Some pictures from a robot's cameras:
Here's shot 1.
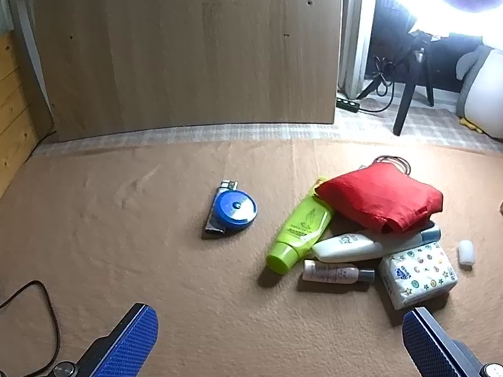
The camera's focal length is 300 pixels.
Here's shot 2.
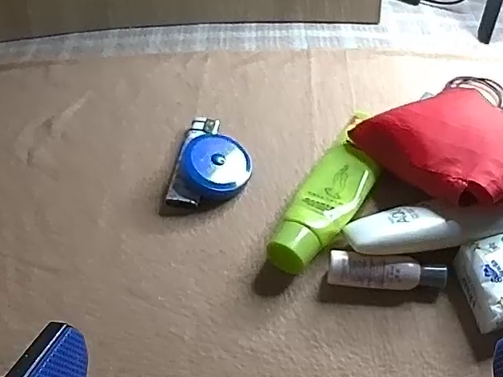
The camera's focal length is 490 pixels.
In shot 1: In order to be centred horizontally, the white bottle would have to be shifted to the left.
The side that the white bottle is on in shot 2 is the right.
